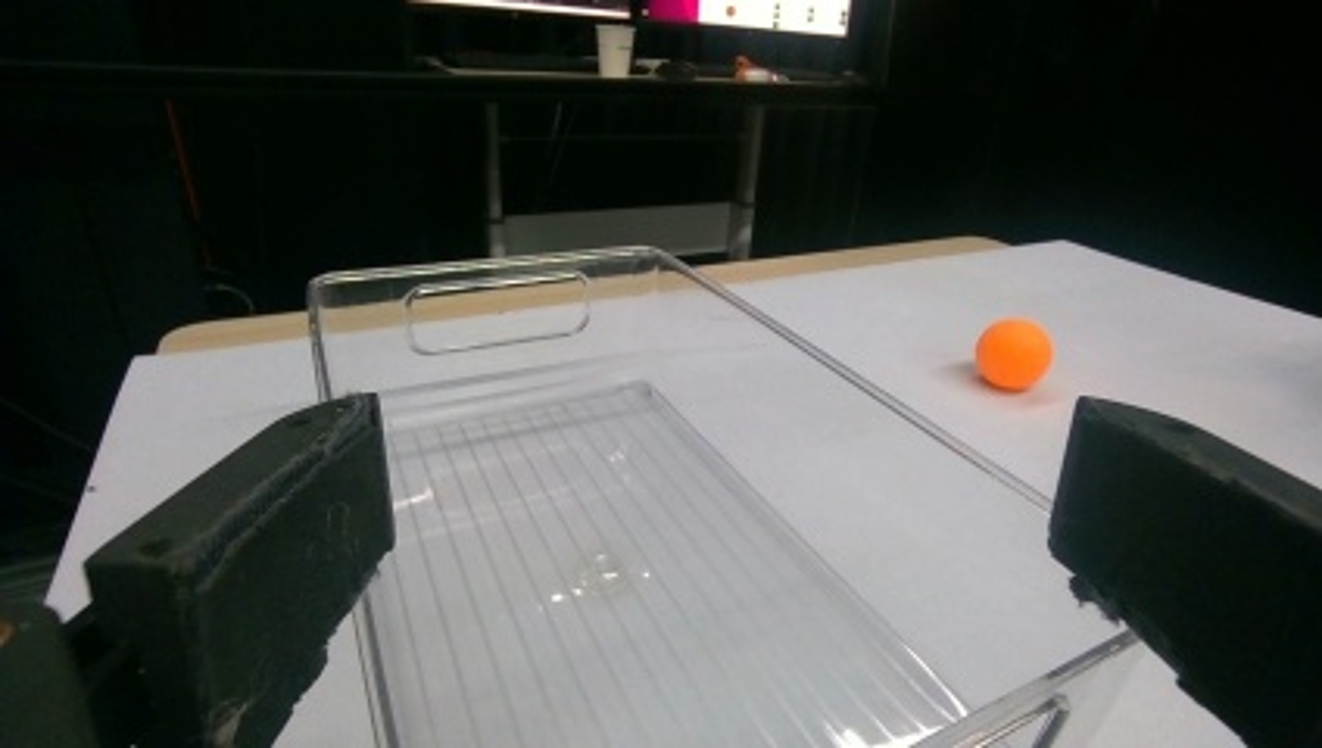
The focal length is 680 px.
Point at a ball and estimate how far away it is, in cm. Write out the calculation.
Pixel: (1011, 356)
Opposite edges: (1014, 319), (1014, 394)
Span in pixels = 394 − 319 = 75 px
True span ≈ 4.3 cm
Depth = focal length × true span ÷ span in pixels = 680 × 4.3 ÷ 75 = 39.0 cm
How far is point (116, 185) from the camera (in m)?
1.059
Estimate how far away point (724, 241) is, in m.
2.137
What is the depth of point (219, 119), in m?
1.329
